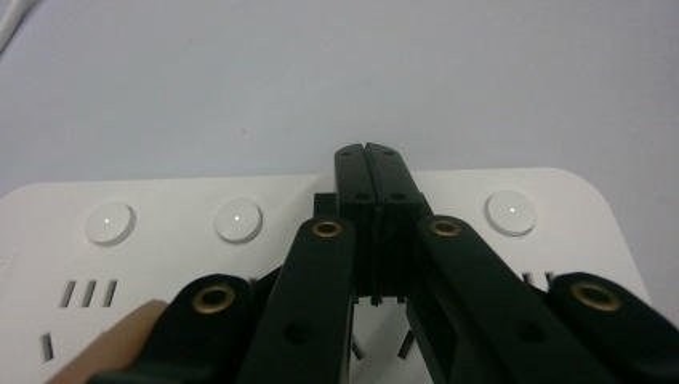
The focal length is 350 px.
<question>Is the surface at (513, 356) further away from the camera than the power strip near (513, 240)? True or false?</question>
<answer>false</answer>
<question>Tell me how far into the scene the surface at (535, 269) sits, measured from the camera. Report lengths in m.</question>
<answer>0.101m</answer>
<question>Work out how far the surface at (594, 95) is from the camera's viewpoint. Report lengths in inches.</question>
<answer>6.6in</answer>
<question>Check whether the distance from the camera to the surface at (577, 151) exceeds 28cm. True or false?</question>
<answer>false</answer>
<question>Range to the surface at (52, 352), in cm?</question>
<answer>9.7cm</answer>
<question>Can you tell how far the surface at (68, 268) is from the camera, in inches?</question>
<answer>4.3in</answer>
